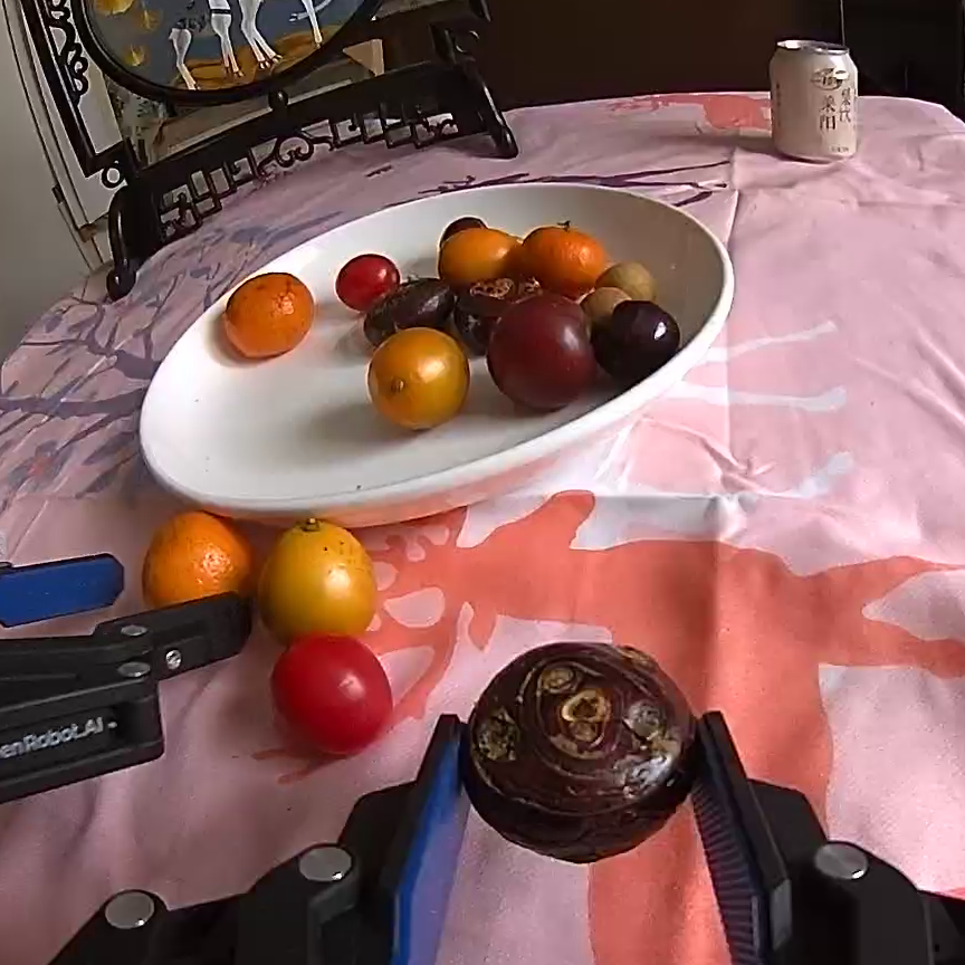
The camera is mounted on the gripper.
### Does the dark brown fruit seen at x=580, y=739 surpass 70 millimetres in width? Reply YES or NO.
NO.

### Please compare the drink can and the dark brown fruit seen at x=580, y=739 and say which is nearer to the camera.
The dark brown fruit.

### Which one is less deep in the scene, the white plate or the red tomato seen at x=331, y=689?
The red tomato.

